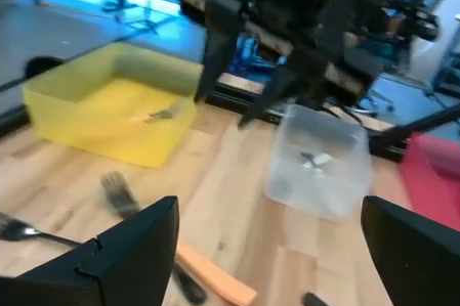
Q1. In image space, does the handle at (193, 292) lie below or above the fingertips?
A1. The handle at (193, 292) appears below the fingertips in the photo.

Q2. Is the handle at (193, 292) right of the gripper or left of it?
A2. Left, as far as I can tell.

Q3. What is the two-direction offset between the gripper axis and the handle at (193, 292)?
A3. Shift 5.3 cm to the left and 15.7 cm down.

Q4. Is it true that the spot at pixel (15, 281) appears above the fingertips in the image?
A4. No.

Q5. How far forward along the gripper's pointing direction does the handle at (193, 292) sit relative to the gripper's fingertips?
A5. 13.4 cm more.

